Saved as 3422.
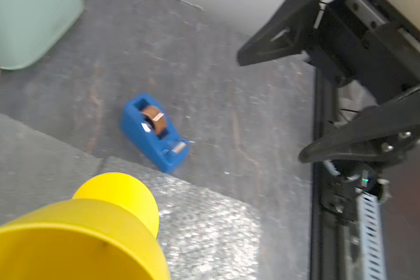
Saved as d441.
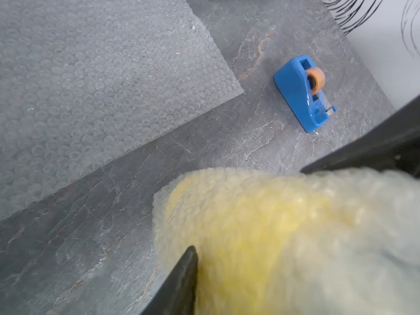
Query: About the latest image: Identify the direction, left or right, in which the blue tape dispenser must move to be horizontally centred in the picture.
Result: left
